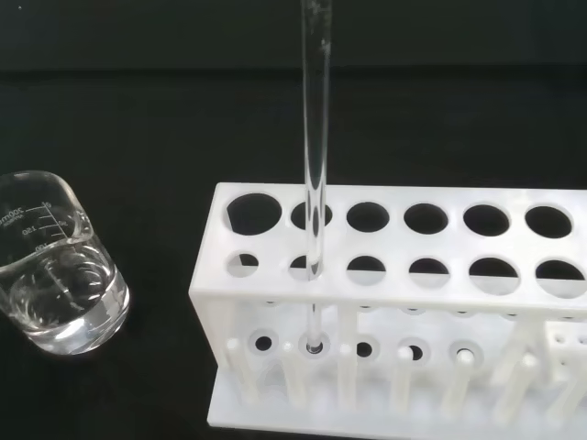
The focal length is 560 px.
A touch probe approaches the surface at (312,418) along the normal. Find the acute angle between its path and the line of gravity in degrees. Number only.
6

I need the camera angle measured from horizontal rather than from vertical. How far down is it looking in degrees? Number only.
51

